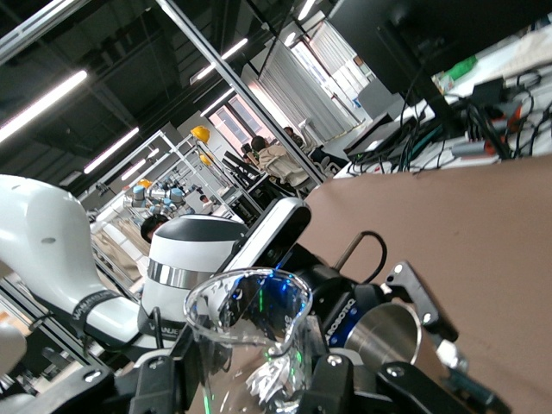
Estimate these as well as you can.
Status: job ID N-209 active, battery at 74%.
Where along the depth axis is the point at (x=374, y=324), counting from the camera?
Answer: 8.5 inches.
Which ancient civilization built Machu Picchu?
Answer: Machu Picchu was built by the Inca.
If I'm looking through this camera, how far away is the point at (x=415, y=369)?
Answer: 4.2 inches.
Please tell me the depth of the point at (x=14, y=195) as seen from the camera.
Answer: 15.2 inches.
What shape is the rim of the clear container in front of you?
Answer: Round.
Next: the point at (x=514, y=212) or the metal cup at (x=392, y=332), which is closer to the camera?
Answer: The metal cup at (x=392, y=332).
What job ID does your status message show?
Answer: N-209
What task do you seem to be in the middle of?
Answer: I seem to be handling a clear cup and a shiny metal cup with grippers.
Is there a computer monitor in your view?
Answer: Yes, there is.
